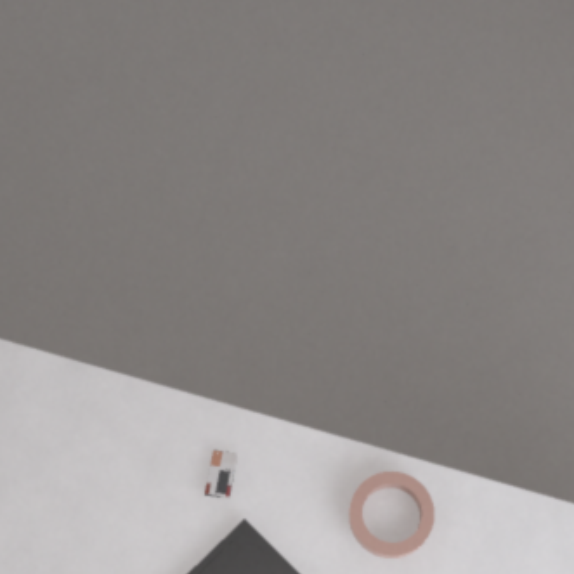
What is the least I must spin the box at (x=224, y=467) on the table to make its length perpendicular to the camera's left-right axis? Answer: 13 deg.
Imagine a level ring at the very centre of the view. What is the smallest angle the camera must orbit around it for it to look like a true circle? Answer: 27 deg.
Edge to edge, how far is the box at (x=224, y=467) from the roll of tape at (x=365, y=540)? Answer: 0.155 meters.
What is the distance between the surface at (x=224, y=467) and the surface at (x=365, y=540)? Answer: 0.206 meters.
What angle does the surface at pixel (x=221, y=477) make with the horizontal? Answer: 1 deg.
